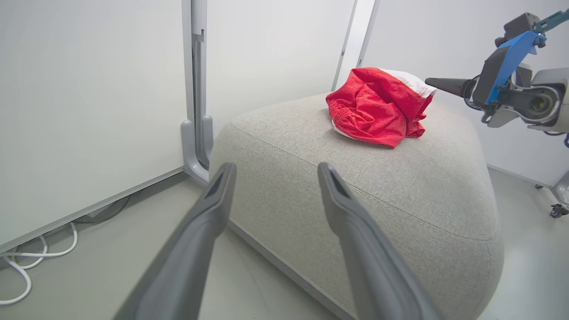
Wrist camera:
Operator: How much farther from the camera is the point at column 508, row 194 than the point at column 223, row 42 (millimeters)? Leave out the unit.
Robot: 358
Operator: Report the depth value at the point at column 201, row 239. Use millimeters. Leave out the unit.
Robot: 68
Operator: Find the distance between the point at column 223, row 42 and the point at column 201, row 239. Use millimeters. Leave out the unit.
Robot: 731
Operator: Estimate, in the real 3D scene, the distance from the point at column 508, row 194 to the point at column 476, row 183. Use millimeters. Leave out the unit.
Robot: 1060
Operator: How far back from the lens is the point at column 362, row 85 (millimeters)? Leave out the unit.
Robot: 462
Operator: Is the point at column 235, row 306 or the point at column 283, row 164 the nearer one?
Robot: point at column 283, row 164
Operator: Can you tell how far the point at column 476, row 183 is from the camera (millimeters)? Leave out the unit.
Robot: 353
Operator: Straight-line distance, the point at column 235, row 306 to the point at column 283, row 164 (millimeters)? Leave out the unit.
Robot: 339
